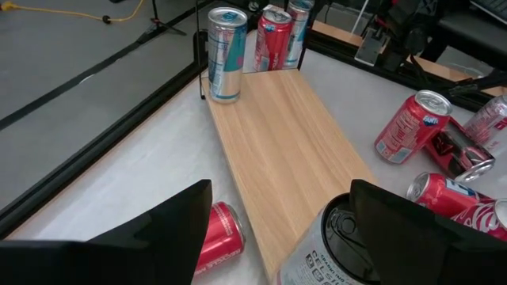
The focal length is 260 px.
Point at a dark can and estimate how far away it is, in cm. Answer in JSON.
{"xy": [465, 161], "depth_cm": 40.7}
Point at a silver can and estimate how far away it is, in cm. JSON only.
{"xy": [227, 19], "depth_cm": 33.4}
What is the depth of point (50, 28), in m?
2.048
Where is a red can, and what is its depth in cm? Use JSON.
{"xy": [421, 117], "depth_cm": 36.9}
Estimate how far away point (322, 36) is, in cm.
69.1
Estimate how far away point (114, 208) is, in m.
0.338
